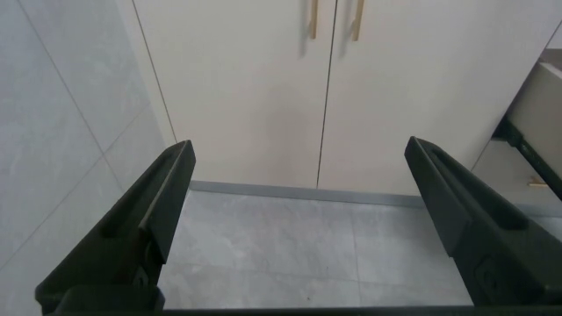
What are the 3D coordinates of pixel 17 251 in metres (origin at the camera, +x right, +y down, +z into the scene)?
(-0.365, 0.125, 0.392)

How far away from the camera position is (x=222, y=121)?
2.515ft

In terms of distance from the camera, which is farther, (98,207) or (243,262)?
(243,262)

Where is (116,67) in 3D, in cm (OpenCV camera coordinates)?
(-33.7, -19.5, 58.5)

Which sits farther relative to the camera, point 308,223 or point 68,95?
point 308,223

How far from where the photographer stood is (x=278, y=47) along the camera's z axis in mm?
621

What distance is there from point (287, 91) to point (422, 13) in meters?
0.319

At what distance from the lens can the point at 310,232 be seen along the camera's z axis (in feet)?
3.050

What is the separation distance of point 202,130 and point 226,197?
0.314 metres

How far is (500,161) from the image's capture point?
761 millimetres

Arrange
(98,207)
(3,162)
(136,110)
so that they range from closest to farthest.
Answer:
(3,162) → (98,207) → (136,110)

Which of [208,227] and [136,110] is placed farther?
[208,227]

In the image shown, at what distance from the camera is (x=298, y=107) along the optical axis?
2.367ft

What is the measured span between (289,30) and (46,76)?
0.431 metres

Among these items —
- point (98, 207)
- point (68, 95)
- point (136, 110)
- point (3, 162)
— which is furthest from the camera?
point (136, 110)

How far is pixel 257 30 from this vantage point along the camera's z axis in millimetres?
598

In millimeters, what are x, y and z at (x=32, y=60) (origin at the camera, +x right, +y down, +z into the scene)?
(-348, -143, 398)

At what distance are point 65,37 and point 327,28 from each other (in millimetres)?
468

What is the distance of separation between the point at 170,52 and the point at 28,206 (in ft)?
1.341

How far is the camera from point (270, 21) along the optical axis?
0.584 meters

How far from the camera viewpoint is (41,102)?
416 mm

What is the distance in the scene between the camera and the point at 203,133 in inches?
31.47

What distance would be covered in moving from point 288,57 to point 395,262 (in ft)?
2.185
